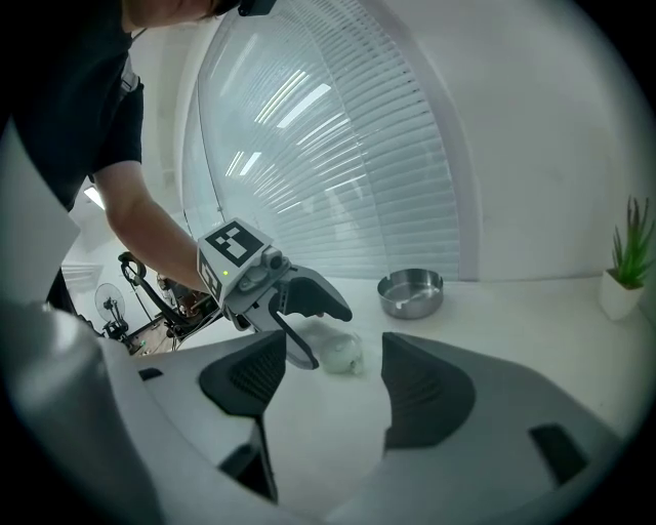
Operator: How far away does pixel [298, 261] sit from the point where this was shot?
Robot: Approximately 53.8 cm
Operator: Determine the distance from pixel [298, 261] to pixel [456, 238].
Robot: Approximately 46.0 cm
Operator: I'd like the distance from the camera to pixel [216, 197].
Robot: Approximately 78.4 cm
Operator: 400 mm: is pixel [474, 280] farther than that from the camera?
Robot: No
